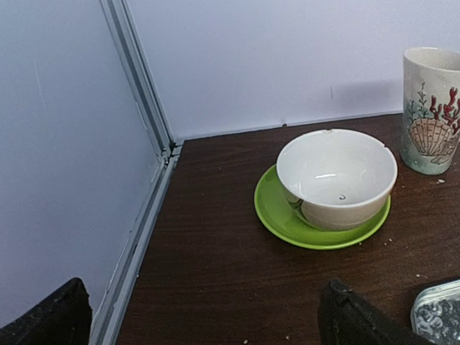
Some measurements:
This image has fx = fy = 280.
**What's the approach-axis offset to the white bowl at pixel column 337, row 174 from the fingertips, in cm?**
18.8 cm

**Along the approach direction, how far is the lime-green saucer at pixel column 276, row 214 past the fingertips, in cm?**
16.7 cm

**What lateral correction lines the TCP up with the white bowl, in cm?**
14.8 cm right

**Is the lime-green saucer to the gripper's left or to its right?**
right

